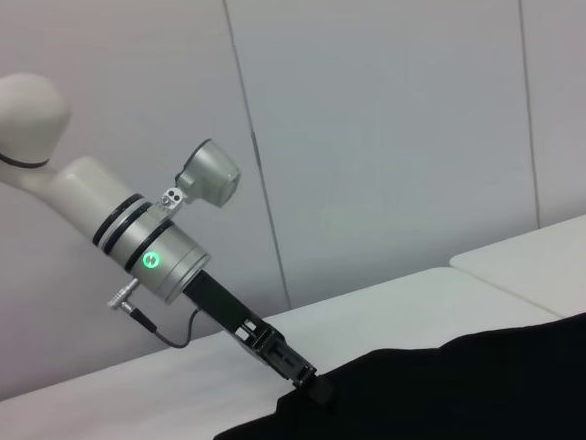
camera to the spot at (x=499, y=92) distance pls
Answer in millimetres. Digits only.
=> 831
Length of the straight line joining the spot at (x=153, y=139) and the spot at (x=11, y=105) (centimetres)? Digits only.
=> 31.1
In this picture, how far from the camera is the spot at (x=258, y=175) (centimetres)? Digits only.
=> 78.4
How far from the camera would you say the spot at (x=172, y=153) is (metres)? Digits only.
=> 0.754
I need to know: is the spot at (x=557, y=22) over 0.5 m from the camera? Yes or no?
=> Yes
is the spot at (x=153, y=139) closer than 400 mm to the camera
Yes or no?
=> No
